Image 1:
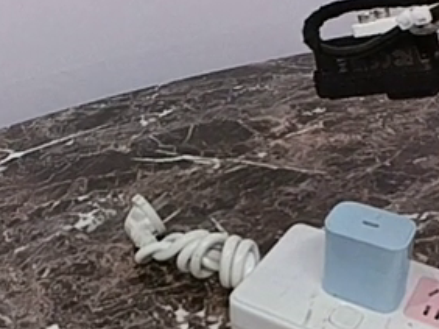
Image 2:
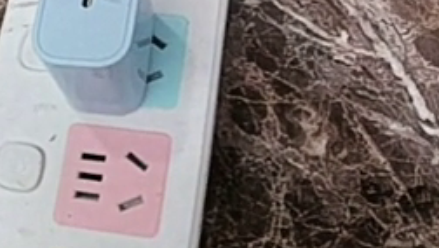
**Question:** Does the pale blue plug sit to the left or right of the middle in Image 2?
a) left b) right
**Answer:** a

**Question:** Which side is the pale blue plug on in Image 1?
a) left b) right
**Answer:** b

